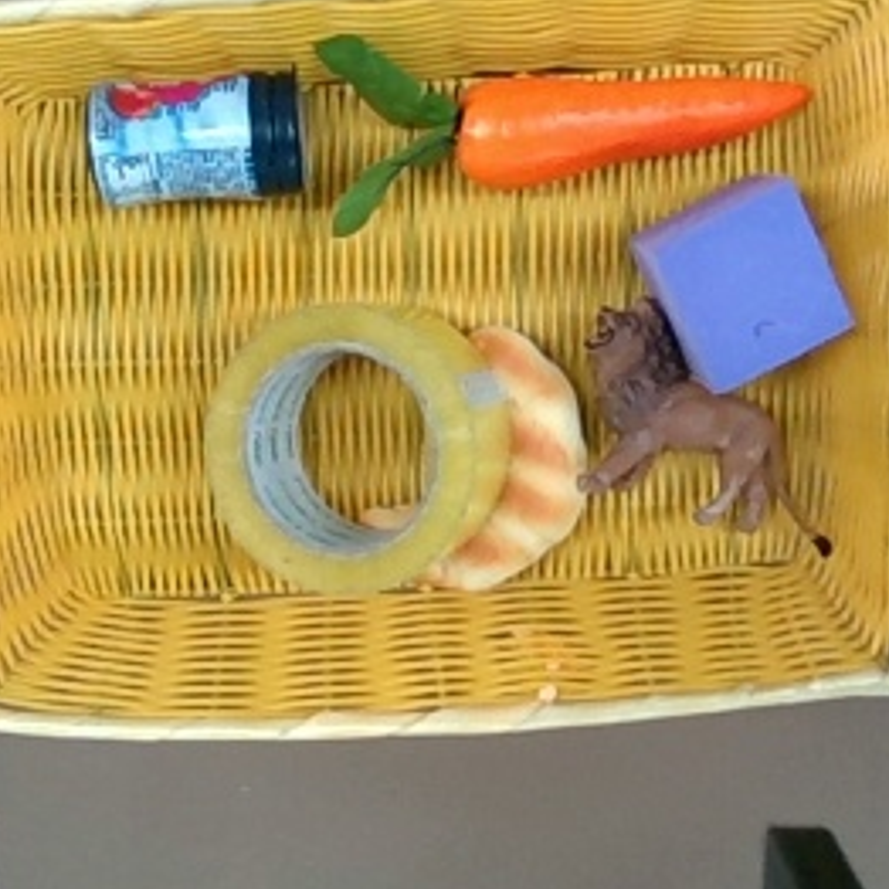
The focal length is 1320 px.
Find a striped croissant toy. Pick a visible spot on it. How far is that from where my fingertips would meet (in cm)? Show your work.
Where the fingertips would meet: pixel (390, 856), depth ≈ 16.4 cm
Striped croissant toy: pixel (534, 469), depth ≈ 52.9 cm
Ahead = object depth − fingertip depth = 52.9 − 16.4 = 36.5 cm
Right of the fingertips ≈ 3.4 cm
Down from the fingertips ≈ -2.3 cm
Straight-line distance = √(ahead² + right² + down²) = √(36.5² + 3.4² + (-2.3)²) = 36.7 cm
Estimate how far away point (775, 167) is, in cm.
54.2
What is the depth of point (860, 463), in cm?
52.6
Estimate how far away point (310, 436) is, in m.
0.562
